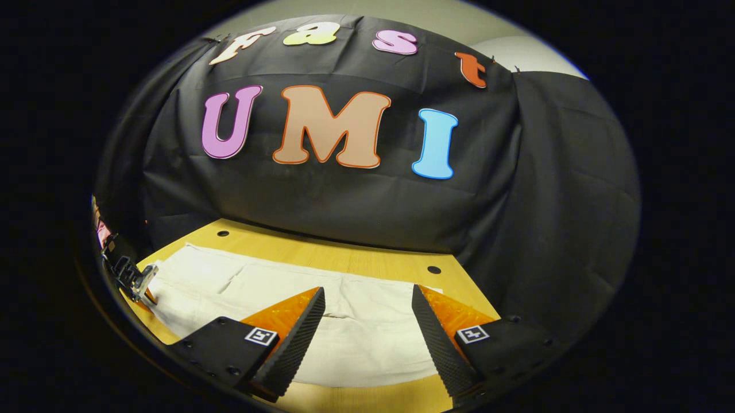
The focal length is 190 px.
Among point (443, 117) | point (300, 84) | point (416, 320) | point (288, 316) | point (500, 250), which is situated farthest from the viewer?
point (500, 250)

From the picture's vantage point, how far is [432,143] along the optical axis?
57.6 cm

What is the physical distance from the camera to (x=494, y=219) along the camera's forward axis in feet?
2.273

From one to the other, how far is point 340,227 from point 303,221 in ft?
0.438

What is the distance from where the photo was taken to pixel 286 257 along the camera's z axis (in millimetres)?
531

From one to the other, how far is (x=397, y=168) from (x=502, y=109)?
2.214 ft

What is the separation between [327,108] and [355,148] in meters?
0.174

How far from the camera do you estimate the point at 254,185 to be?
53.1cm

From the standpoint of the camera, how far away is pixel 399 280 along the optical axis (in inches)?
20.51

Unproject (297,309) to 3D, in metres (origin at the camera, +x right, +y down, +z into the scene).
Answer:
(-0.049, 0.077, 0.105)

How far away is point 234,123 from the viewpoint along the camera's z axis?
0.417 meters

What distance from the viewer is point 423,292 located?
5.14 inches

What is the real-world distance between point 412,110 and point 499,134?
439mm

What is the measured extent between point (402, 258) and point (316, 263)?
1.024ft

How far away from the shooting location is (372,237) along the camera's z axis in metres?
0.664

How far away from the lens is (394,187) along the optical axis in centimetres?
59.9

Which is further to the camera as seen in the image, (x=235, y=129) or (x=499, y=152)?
(x=499, y=152)

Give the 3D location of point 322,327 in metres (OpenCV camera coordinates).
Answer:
(-0.091, 0.263, 0.292)

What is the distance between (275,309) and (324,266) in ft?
1.490

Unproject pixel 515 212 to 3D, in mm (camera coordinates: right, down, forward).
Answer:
(665, 4, 634)

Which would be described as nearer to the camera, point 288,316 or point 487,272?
point 288,316

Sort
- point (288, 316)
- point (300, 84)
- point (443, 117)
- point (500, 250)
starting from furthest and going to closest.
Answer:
point (500, 250) > point (443, 117) > point (300, 84) > point (288, 316)
